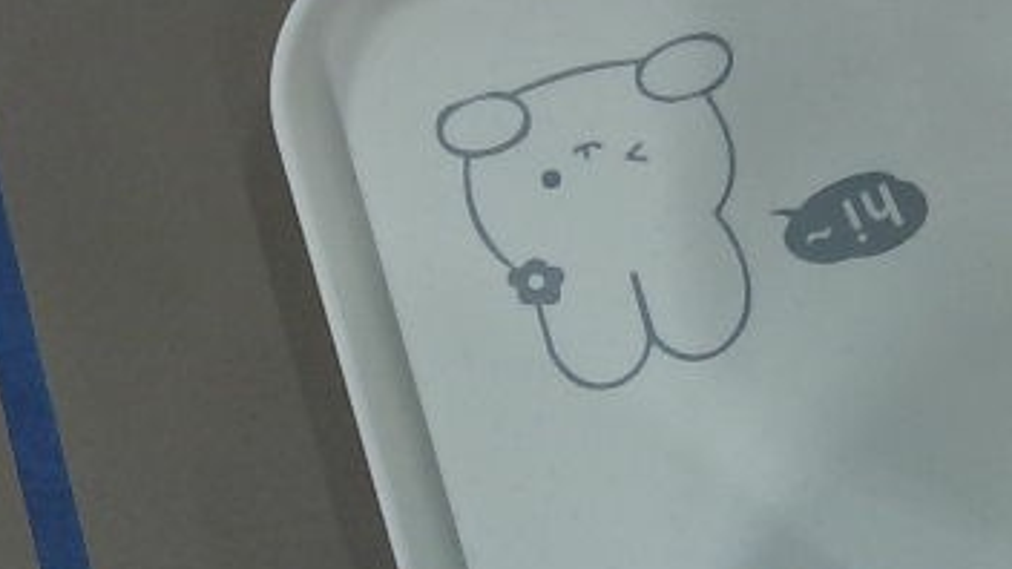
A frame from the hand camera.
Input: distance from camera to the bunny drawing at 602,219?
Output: 265 mm from the camera.
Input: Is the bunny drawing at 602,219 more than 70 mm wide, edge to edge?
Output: no
